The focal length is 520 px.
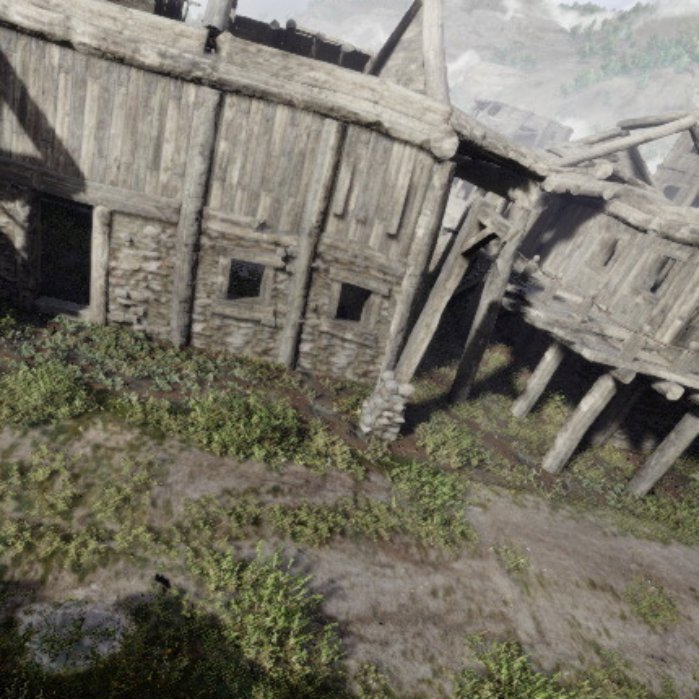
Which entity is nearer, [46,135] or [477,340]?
[46,135]

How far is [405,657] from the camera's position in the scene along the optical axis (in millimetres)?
6275

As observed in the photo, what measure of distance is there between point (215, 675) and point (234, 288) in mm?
10976

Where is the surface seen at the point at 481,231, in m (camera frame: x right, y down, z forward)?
(2.04, -1.84, 8.90)

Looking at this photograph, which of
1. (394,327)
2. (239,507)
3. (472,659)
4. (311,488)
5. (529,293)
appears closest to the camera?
(472,659)

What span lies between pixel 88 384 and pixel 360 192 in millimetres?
6483

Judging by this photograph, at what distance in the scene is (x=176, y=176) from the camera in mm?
10038

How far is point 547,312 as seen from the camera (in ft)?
43.8

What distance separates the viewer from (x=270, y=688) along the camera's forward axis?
533cm

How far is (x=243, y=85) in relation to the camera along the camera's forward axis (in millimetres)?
9714

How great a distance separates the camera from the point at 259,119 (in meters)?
10.1

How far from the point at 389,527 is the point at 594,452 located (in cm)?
811

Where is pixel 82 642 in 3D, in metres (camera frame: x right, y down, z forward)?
(-2.82, 3.09, 4.91)

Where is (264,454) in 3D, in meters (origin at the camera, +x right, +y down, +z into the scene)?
(-1.45, 1.76, 8.43)

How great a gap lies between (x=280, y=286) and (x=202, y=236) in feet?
6.35

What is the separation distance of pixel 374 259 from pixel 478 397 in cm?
526

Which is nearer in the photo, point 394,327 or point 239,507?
point 239,507

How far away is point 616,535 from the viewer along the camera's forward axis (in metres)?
10.6

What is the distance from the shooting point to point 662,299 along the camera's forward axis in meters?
14.1

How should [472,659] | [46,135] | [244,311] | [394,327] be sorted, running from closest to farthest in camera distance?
[472,659], [46,135], [244,311], [394,327]

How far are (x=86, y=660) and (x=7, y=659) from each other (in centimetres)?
76

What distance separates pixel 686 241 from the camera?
14.1 m

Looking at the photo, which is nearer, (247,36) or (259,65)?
(259,65)
